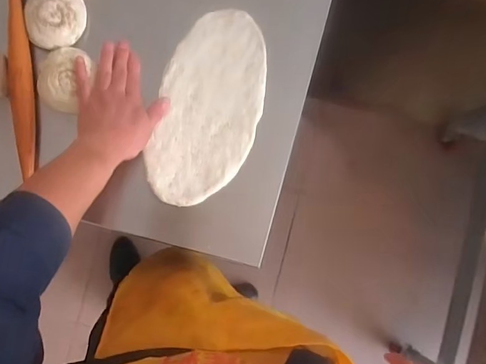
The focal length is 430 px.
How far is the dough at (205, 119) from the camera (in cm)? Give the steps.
Edge pixels: (234, 9), (184, 207)
Physical span ≈ 29.1 cm
Span in the image = sqrt((234 - 184)^2 + (207 - 9)^2) = 204 px
Depth = focal length * physical span / span in the image = 430 * 29.1 / 204 = 61.3 cm
